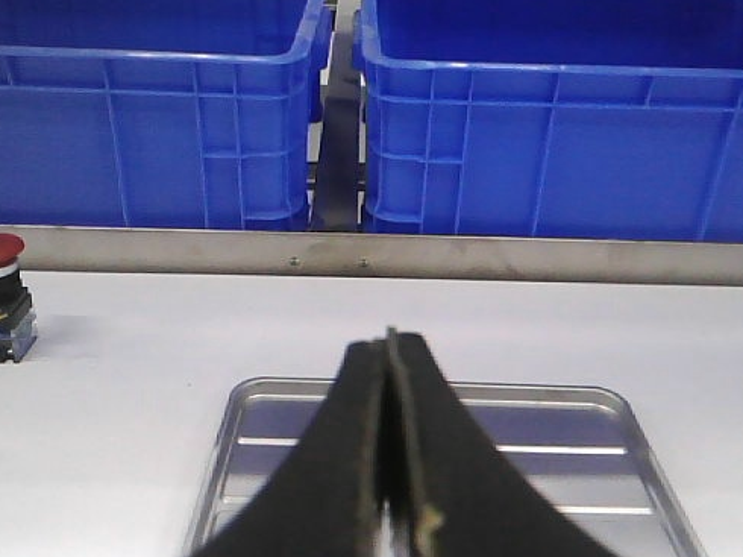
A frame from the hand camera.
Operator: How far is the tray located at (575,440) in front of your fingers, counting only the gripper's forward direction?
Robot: approx. 249 mm
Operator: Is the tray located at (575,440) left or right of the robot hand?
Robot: right
